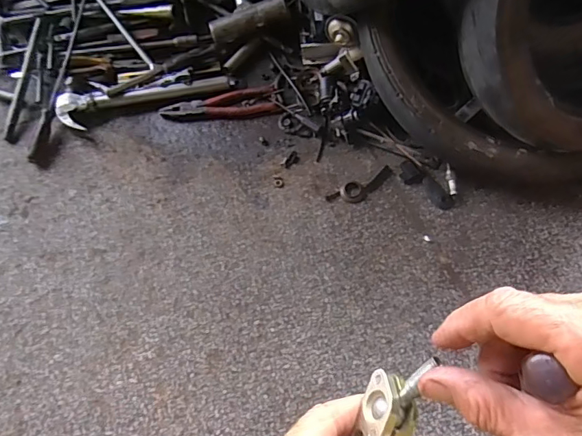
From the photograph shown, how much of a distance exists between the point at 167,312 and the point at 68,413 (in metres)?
0.17

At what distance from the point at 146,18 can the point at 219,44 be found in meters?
0.15

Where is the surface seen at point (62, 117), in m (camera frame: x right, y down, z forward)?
(-0.377, -0.169, 0.855)

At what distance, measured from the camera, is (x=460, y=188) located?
768 millimetres

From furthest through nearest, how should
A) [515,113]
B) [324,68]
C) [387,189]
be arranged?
[324,68] > [387,189] > [515,113]

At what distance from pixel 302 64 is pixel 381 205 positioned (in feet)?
1.06

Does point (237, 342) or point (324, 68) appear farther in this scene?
point (324, 68)

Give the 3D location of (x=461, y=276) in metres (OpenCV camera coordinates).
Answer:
(0.260, 0.089, 0.701)

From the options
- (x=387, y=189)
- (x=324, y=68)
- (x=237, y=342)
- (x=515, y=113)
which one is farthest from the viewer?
(x=324, y=68)

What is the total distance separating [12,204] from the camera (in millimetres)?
819

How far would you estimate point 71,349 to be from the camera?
0.70 m

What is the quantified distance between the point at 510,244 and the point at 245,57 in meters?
0.58

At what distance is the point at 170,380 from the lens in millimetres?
674

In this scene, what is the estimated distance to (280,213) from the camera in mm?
770

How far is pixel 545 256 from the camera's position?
705 millimetres

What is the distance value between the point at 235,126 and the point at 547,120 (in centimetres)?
50.2

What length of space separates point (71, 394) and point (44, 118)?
45.7 cm

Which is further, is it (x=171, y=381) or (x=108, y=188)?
(x=108, y=188)

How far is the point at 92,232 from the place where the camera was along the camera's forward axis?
78.3 cm

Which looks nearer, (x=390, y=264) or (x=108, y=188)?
(x=390, y=264)

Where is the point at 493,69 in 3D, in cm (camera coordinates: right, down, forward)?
(26.6, -19.4, 59.7)

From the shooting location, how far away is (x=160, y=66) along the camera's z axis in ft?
2.91

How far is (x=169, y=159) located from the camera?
2.722 ft
